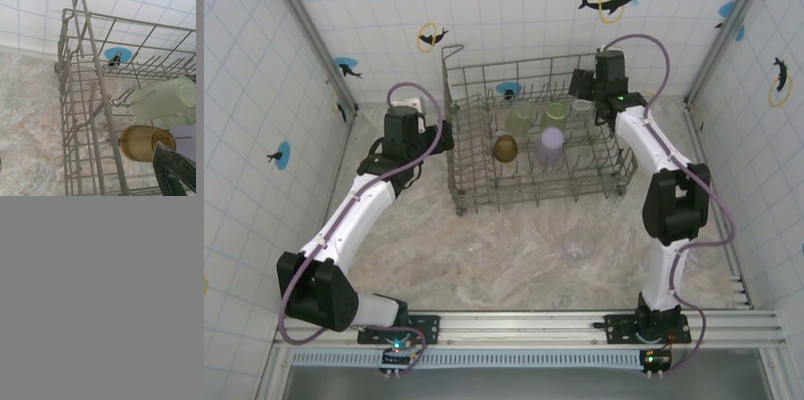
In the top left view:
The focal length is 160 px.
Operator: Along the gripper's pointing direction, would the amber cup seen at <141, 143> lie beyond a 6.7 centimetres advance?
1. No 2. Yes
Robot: 2. Yes
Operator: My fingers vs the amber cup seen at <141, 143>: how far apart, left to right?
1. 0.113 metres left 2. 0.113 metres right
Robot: 2. 0.113 metres right
